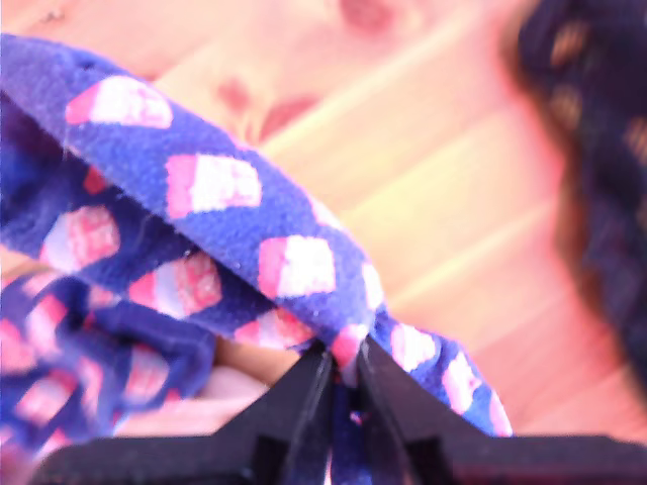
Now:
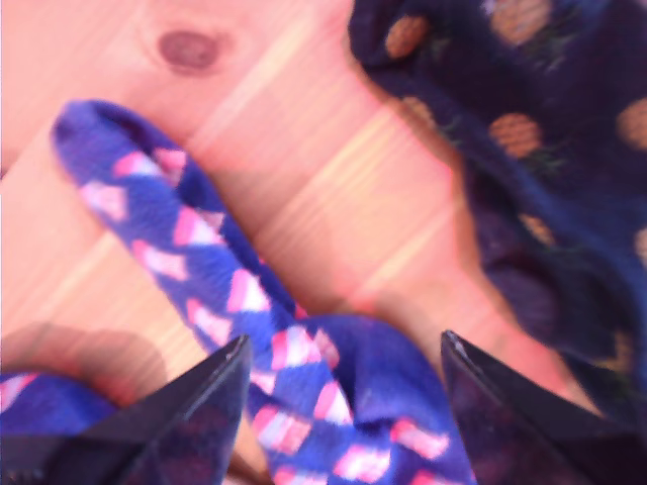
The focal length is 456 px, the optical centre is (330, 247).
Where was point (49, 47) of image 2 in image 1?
out of view
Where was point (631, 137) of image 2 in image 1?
out of view
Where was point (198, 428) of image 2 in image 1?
on the gripper
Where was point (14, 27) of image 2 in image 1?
out of view
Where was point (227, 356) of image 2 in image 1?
on the gripper
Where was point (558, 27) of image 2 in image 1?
out of view
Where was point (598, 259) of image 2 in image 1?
out of view
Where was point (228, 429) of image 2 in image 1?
on the gripper
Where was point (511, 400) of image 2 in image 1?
on the gripper
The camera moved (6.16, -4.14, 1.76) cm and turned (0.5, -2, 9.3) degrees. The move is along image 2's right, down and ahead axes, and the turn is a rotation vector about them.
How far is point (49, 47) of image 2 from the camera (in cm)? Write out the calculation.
Same point in image 1: out of view, so can't triangulate
Depth ≈ 18.4 cm
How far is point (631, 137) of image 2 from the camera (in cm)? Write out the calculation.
Same point in image 1: out of view, so can't triangulate
Depth ≈ 13.7 cm
